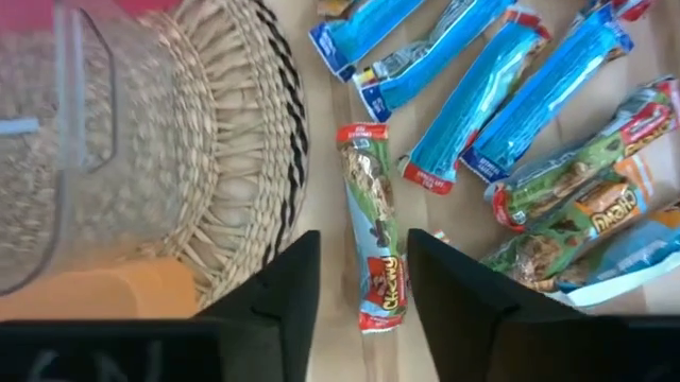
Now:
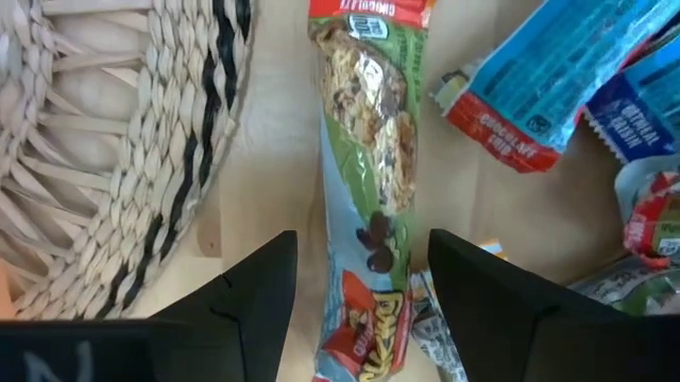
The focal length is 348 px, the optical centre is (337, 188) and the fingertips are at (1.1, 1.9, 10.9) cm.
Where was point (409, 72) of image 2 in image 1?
[382, 159]
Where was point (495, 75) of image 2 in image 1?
[418, 154]
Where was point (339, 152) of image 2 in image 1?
[355, 195]
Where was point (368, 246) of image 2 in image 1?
[375, 235]
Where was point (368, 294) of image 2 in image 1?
[380, 262]
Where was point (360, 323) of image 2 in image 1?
[379, 282]
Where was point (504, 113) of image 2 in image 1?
[425, 169]
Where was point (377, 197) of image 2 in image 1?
[376, 213]
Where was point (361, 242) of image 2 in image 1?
[372, 234]
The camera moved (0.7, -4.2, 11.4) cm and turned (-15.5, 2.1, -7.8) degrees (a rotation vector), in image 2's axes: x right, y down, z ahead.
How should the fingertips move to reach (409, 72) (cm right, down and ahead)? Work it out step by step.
Same point in image 1: (382, 159)
Lens distortion: small
Without the rotation = (382, 159) rotated by (15.5, -2.1, 7.8) degrees = (382, 66)
Shift in x = 382 - 409 = -27 px
Pixels from centre = 382 - 337 = 45 px
Depth = (focal length * move right - pixels from centre * move ahead) / shift = (348 * 0.7 - 45 * 11.4) / (-27) = (243.6 - 513) / (-27) = -269.4 / (-27) = 10.0 cm
Right of the camera = (x - centre x) * depth / focal length = (409 - 337) * 10.0 / 348 = 2.1 cm
Down from the camera = (y - centre y) * depth / focal length = (72 - 188) * 10.0 / 348 = -3.3 cm
From the fingertips = (right, down, depth) - fingertips = (2.1, -3.3, 10.0) - (1.1, 1.9, 10.9) = (1.0, -5.2, -0.9) cm
Between the fingers? no
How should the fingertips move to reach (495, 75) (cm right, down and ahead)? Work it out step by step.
Same point in image 1: (418, 154)
Lens distortion: small
Without the rotation = (418, 154) rotated by (15.5, -2.1, 7.8) degrees = (420, 66)
Shift in x = 420 - 495 = -75 px
Pixels from centre = 420 - 337 = 83 px
Depth = (focal length * move right - pixels from centre * move ahead) / shift = (348 * 0.7 - 83 * 11.4) / (-75) = (243.6 - 946.2) / (-75) = -702.6 / (-75) = 9.4 cm
Right of the camera = (x - centre x) * depth / focal length = (495 - 337) * 9.4 / 348 = 4.3 cm
Down from the camera = (y - centre y) * depth / focal length = (75 - 188) * 9.4 / 348 = -3.1 cm
From the fingertips = (right, down, depth) - fingertips = (4.3, -3.1, 9.4) - (1.1, 1.9, 10.9) = (3.2, -5.0, -1.5) cm
Between the fingers? no
